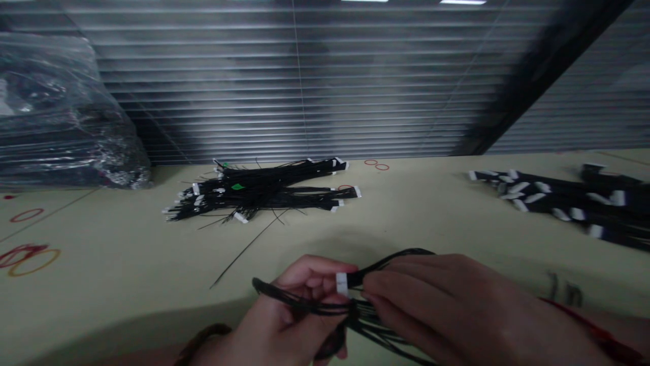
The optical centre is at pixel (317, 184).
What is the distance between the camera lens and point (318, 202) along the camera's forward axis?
313 mm

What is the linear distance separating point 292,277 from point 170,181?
1.415 feet

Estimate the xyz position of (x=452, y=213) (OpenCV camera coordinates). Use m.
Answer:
(0.242, 0.068, 0.288)

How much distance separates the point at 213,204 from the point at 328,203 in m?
0.212

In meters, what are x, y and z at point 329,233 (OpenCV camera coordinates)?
(0.021, 0.102, 0.254)

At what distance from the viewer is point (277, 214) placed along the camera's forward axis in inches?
11.14

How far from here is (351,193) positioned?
33.1 cm

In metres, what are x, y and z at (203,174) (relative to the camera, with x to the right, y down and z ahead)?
(-0.302, -0.035, 0.430)

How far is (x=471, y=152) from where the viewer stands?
1.606 ft

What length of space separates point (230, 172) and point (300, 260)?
37.2 centimetres

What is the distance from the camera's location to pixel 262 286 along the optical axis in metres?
0.126

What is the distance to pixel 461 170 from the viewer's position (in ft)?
1.399

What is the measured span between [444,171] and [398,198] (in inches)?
8.48

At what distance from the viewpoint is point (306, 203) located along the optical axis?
1.016 feet

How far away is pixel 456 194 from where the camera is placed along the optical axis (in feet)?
1.114

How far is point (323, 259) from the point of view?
13.6 centimetres
